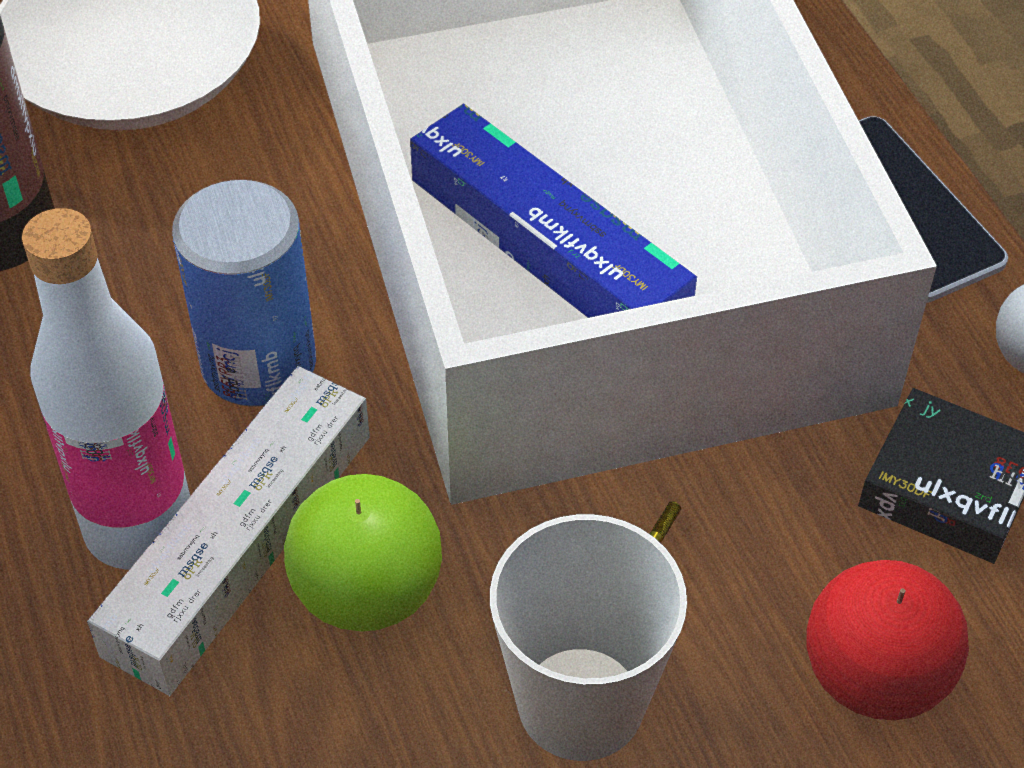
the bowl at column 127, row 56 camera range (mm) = 1220
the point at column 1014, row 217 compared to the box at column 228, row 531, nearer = box at column 228, row 531
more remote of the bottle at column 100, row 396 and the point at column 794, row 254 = point at column 794, row 254
